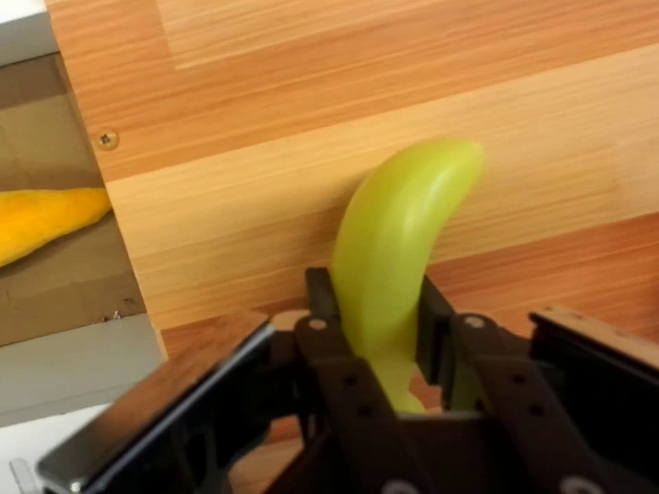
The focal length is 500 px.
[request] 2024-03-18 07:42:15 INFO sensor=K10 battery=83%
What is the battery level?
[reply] The battery level is 83%.
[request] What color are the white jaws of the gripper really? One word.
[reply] Black
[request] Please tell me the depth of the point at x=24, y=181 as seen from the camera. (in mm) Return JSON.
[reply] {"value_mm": 256}
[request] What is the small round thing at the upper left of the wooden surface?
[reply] It is a screw head.
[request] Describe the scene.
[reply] A gripper is closed around or positioned over a yellow-green, banana-shaped object on a striped wood-look surface. At the left, part of a yellow-orange object is visible in a cardboard-brown recess with pale grey edges.
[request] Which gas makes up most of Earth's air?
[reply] Nitrogen makes up most of Earth's air.
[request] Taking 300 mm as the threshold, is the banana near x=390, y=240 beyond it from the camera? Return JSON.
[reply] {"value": false}
